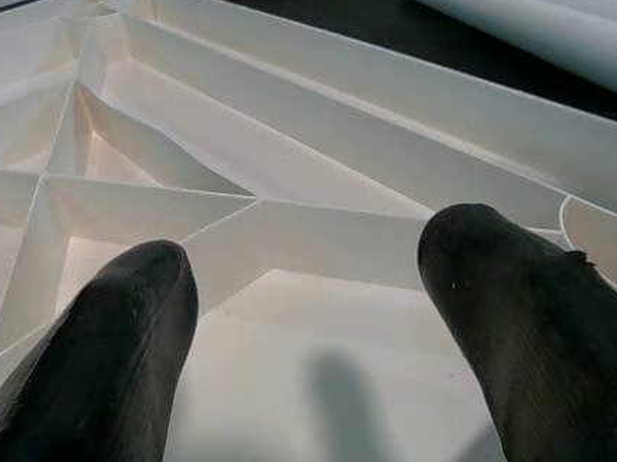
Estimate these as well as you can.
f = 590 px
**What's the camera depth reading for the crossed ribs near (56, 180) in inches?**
9 inches

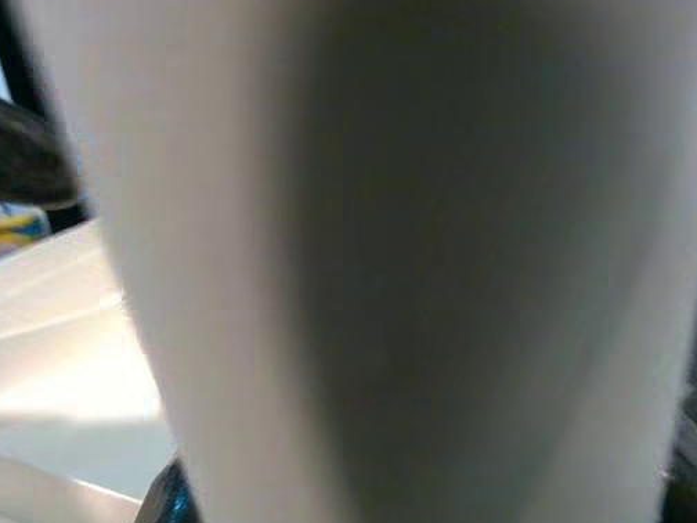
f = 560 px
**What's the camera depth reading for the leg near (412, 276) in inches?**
2 inches

